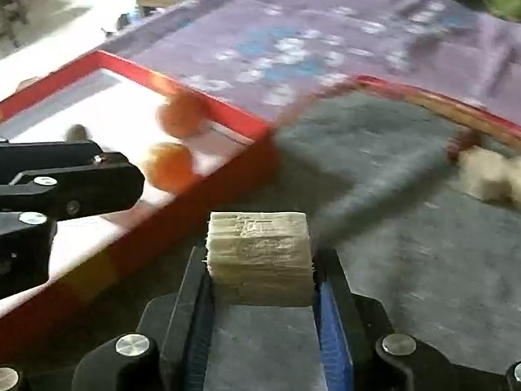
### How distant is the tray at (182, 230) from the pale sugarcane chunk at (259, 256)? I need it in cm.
13.8 centimeters

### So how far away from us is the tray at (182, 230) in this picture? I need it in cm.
23.8 centimeters

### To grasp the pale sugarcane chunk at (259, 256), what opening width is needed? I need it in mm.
27 millimeters

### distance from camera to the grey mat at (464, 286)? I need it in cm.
19.3 centimeters

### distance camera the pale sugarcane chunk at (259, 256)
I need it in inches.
4.3 inches

